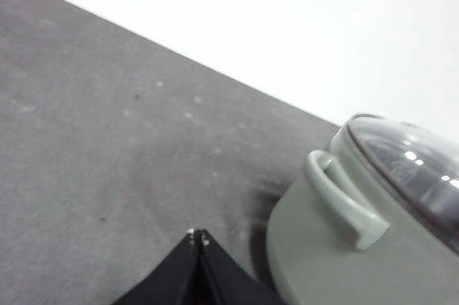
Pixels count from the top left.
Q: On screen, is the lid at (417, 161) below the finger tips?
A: no
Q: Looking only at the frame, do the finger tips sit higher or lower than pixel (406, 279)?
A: higher
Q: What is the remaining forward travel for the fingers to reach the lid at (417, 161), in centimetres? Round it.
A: 24
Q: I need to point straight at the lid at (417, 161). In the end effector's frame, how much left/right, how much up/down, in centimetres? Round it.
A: 21 right and 5 down
